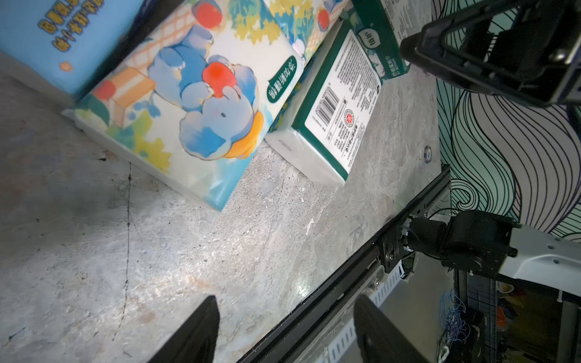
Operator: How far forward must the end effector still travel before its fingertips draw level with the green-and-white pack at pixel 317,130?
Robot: That'd be 13 centimetres.
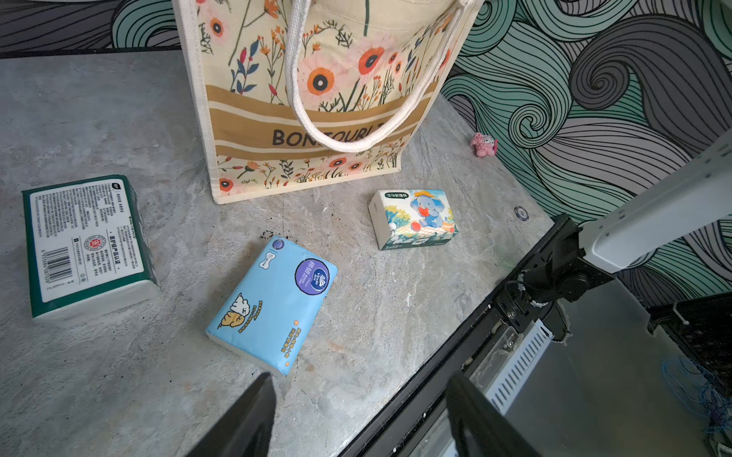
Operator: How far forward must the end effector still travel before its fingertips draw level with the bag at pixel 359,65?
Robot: That'd be 27 centimetres.
